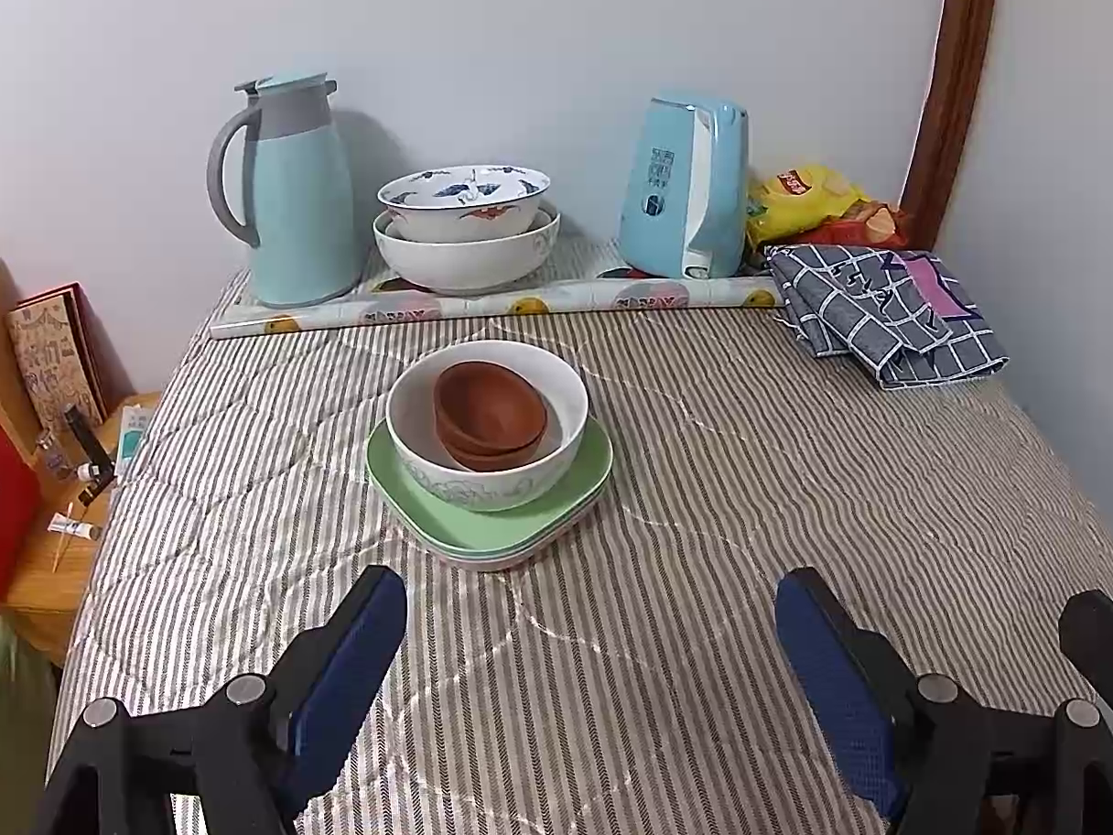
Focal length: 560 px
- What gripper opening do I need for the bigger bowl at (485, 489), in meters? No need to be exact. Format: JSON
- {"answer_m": 0.12}
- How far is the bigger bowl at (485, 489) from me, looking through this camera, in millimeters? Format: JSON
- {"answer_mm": 301}
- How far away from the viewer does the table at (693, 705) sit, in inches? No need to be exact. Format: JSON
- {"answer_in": 11}
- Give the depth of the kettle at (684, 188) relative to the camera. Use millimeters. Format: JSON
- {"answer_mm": 537}
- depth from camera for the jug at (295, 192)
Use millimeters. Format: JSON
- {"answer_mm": 458}
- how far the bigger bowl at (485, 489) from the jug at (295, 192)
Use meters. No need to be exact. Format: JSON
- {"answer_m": 0.38}
